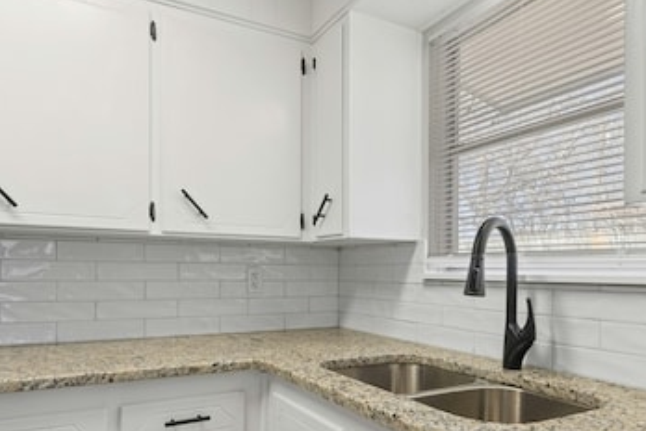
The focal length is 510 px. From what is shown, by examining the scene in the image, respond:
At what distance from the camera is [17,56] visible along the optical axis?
1770mm

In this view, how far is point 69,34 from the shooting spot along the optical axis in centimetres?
186

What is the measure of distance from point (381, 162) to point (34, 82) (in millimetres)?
1207

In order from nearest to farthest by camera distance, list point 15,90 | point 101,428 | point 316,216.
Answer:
1. point 101,428
2. point 15,90
3. point 316,216

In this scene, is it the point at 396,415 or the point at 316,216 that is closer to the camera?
the point at 396,415

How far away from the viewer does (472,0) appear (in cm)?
190

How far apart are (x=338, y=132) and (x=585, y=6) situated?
90cm

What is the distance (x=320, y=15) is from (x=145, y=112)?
0.83 meters

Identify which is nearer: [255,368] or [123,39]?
[255,368]

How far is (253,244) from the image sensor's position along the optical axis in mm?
2367

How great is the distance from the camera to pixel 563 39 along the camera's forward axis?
61.4 inches

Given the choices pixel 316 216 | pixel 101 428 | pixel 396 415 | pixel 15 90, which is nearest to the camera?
pixel 396 415

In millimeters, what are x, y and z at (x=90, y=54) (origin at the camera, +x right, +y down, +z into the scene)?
(-788, -531, 1878)

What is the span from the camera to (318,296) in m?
2.51

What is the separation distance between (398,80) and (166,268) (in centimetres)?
123

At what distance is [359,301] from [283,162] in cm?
74

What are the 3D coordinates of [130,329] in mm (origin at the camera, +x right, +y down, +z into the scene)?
(-784, 480, 2093)

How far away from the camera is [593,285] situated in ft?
4.30

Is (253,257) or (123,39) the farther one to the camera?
(253,257)

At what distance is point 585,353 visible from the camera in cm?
131

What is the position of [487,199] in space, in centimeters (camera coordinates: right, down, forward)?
(59, -5, 181)

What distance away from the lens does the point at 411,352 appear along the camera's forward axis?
174cm

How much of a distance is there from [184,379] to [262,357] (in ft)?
0.81
